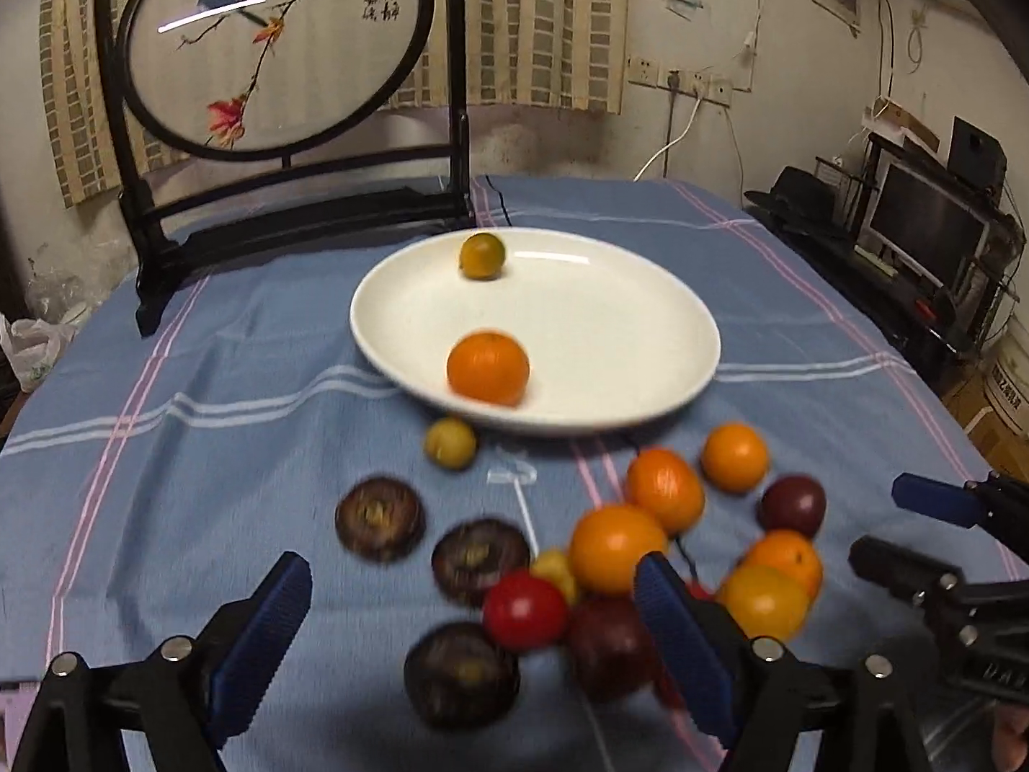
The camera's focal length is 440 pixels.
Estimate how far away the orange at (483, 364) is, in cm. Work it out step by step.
Real size ~ 4.4 cm
Edges: (448, 356), (528, 376)
Size in pixels = sqrt((528 - 448)**2 + (376 - 356)**2) = 82 px
Distance from the camera = focal length * real size / size in pixels = 440 * 4.4 / 82 = 23.6 cm
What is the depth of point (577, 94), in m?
0.75
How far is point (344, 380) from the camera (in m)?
0.26
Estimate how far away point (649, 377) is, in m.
0.27
